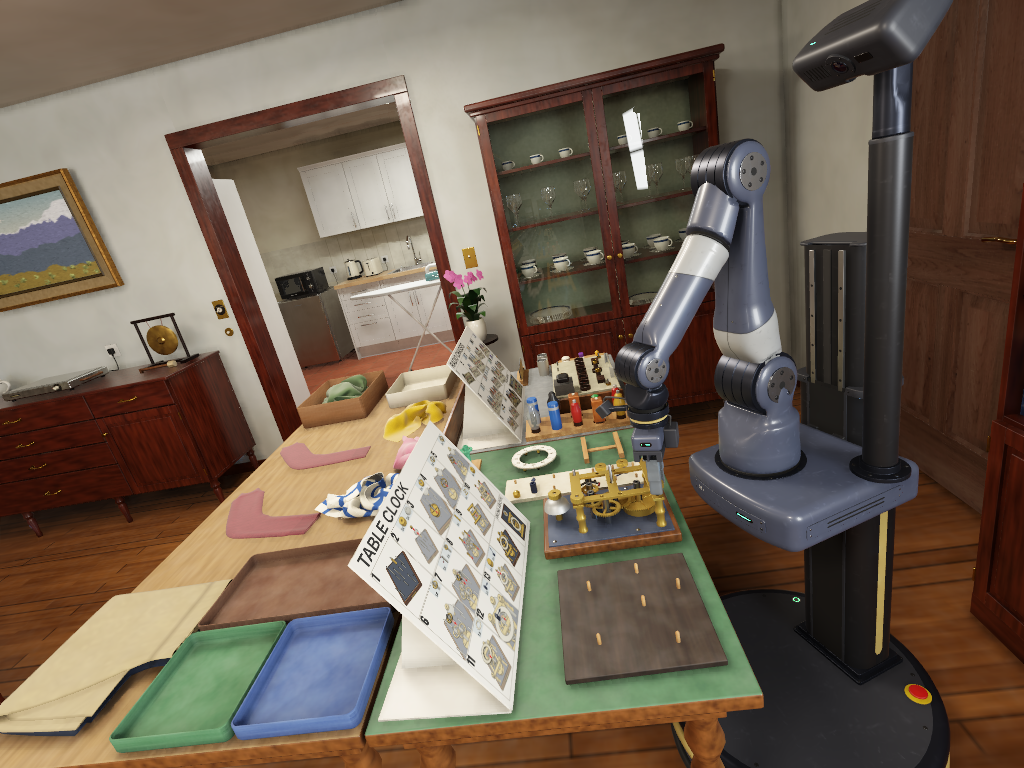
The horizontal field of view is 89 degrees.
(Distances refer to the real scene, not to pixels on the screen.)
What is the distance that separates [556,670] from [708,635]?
0.221 metres

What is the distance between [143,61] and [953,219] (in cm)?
380.4

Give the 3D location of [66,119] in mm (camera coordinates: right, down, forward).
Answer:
(-2561, -1520, 3007)

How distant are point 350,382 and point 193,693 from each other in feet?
4.651

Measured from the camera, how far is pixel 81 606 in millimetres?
2586

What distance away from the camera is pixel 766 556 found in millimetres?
1964

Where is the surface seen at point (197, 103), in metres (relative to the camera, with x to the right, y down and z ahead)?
(-1.771, -1.580, 2.946)

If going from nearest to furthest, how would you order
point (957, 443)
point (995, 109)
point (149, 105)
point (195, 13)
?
point (995, 109)
point (957, 443)
point (195, 13)
point (149, 105)

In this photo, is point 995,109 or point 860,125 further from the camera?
point 860,125

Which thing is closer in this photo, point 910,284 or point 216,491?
point 910,284

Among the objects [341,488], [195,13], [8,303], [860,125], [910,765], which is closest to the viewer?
[910,765]

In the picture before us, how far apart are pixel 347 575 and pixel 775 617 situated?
1.121 m

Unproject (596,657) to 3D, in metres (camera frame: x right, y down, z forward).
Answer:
(0.120, 0.388, 0.743)

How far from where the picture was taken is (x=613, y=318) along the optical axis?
2818 millimetres

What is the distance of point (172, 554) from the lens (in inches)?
50.24

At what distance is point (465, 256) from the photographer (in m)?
3.163

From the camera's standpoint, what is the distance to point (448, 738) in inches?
27.84

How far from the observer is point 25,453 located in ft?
10.401

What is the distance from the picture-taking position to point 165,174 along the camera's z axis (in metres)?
3.086

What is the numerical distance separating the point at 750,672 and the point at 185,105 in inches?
145.12

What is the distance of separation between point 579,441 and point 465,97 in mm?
2314

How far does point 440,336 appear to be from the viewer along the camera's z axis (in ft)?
20.451
